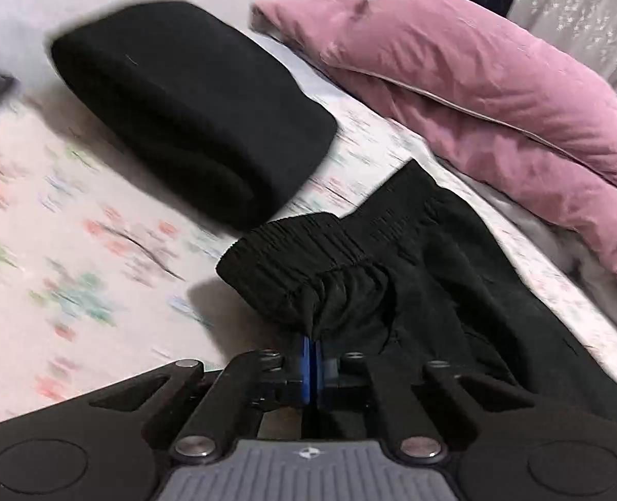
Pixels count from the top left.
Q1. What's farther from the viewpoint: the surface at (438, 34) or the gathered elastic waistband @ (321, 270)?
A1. the surface at (438, 34)

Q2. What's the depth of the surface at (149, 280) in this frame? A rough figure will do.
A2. 18cm

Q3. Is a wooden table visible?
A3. no

